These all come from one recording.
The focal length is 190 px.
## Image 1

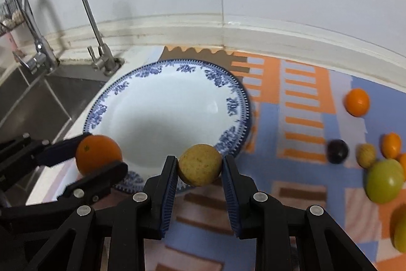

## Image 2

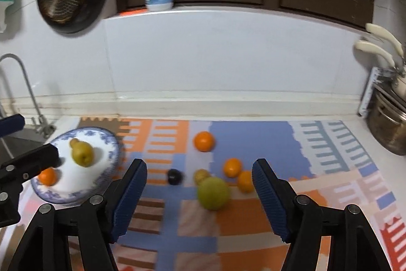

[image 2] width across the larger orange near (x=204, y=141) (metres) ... 0.042
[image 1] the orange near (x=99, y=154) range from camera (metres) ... 0.132
